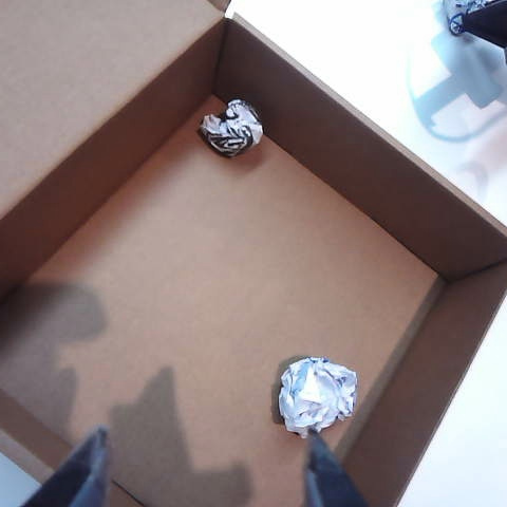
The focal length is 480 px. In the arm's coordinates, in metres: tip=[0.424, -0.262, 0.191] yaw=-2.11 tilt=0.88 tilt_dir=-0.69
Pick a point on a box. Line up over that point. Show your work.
Box: pixel (126, 279)
Going straight down, the gripper lands at: (174, 437)
Offset right in the picture ~ -0.032 m
Offset up in the picture ~ 0.077 m
Picture right, in the arm's axes = (cos(yaw), sin(yaw)) = (cos(-2.11), sin(-2.11)) = (-0.513, -0.858)
Picture up, in the arm's axes = (-sin(yaw), cos(yaw)) = (0.858, -0.513)
Move = offset right * picture right + offset up * picture up = -0.032 * (-0.513, -0.858) + 0.077 * (0.858, -0.513) = (0.082, -0.012) m
Goal = tip + move = (0.424, -0.262) + (0.082, -0.012) = (0.506, -0.274) m
Distance to move = sqrt(0.082**2 + (-0.012)**2) = 0.083 m
Already lined up (within 0.02 m)? 0.083 >= 0.02, so no
